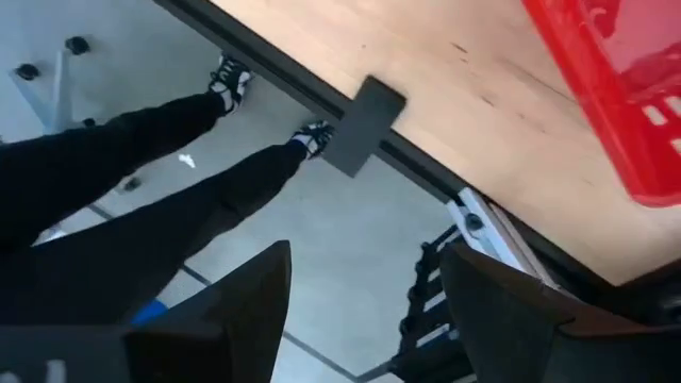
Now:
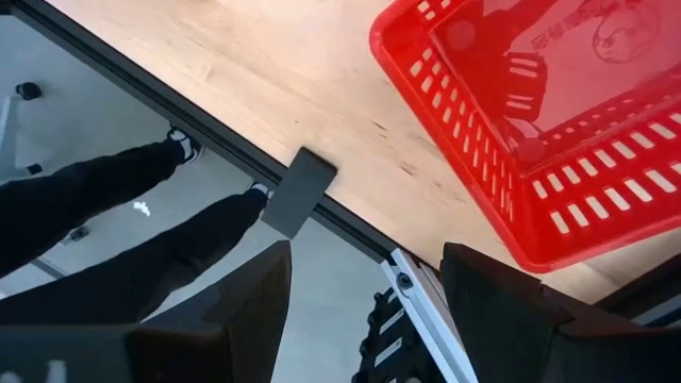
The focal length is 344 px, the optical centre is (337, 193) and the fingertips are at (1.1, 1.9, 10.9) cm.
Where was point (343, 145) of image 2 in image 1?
[415, 72]
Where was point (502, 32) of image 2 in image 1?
out of view
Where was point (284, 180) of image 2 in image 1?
[347, 114]
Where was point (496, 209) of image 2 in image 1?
[614, 131]
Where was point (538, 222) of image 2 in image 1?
[654, 151]
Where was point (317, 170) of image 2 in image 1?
[384, 102]
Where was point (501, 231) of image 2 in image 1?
[617, 157]
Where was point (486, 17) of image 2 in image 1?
out of view
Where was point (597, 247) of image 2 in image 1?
out of view
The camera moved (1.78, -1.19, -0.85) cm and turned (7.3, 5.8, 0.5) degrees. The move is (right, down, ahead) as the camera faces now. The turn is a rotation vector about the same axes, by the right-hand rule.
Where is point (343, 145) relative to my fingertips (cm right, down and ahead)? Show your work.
Match in image 1: (415, 72)
Lens distortion: small
Without the rotation = (415, 72) rotated by (-7.3, -5.8, -0.5) degrees = (376, 121)
Disparity in x = 376 − 343 = 33 px
Pixels from centre = 376 − 337 = 39 px
Depth = (focal length × move right − pixels from centre × move ahead) / disparity = (344 × 1.78 − 39 × (-0.85)) / 33 = (612.32 − (-33.15)) / 33 = 645.47 / 33 = 19.6 cm
Right of the camera = (x − centre x) × depth / focal length = (343 − 337) × 19.6 / 344 = 0.3 cm
Down from the camera = (y − centre y) × depth / focal length = (145 − 193) × 19.6 / 344 = -2.7 cm
Offset = (right, down, depth) − fingertips = (0.3, -2.7, 19.6) − (1.1, 1.9, 10.9) = (-0.8, -4.6, 8.7) cm
Between the fingers? no
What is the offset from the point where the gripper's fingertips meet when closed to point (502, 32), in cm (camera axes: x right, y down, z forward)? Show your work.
Match in image 1: out of view, so can't triangulate
Estimated depth ≈ 14.8 cm
Right of the camera = (x − centre x) × depth / focal length = (502 − 337) × 14.8 / 344 = 7.1 cm
Down from the camera = (y − centre y) × depth / focal length = (32 − 193) × 14.8 / 344 = -6.9 cm
Offset = (right, down, depth) − fingertips = (7.1, -6.9, 14.8) − (1.1, 1.9, 10.9) = (6.0, -8.8, 3.9) cm
Between the fingers? no
